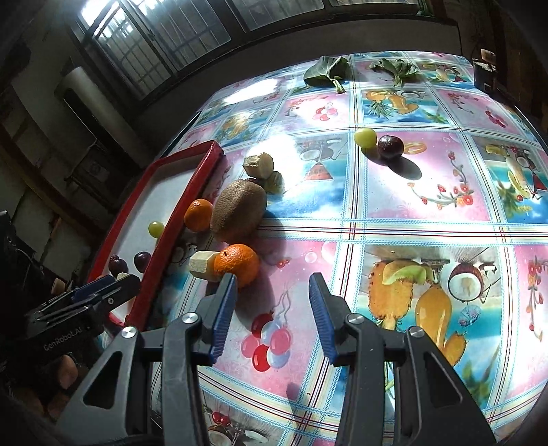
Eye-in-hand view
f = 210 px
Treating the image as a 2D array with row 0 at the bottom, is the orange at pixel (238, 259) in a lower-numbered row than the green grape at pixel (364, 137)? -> Yes.
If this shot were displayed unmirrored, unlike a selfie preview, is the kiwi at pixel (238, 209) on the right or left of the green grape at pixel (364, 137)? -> Left.
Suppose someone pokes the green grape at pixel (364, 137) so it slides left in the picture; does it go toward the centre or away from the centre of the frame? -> Toward the centre.
